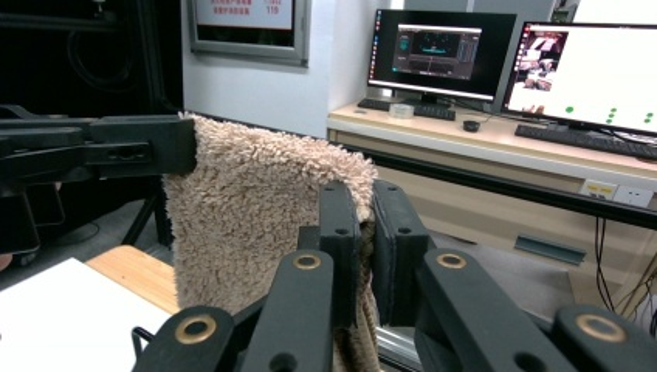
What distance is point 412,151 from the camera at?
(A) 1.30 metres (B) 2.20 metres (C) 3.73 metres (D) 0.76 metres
A
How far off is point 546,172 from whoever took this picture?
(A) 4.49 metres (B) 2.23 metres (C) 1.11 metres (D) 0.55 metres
C
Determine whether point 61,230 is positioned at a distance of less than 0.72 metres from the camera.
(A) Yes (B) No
B
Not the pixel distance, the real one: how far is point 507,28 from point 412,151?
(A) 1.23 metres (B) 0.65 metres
B
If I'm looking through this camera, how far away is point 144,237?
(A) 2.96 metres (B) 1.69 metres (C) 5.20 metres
B
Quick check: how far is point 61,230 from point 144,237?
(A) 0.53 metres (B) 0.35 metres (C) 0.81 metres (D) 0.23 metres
B
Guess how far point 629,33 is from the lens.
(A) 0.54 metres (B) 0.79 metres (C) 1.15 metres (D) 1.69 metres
C
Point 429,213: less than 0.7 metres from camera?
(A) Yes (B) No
B
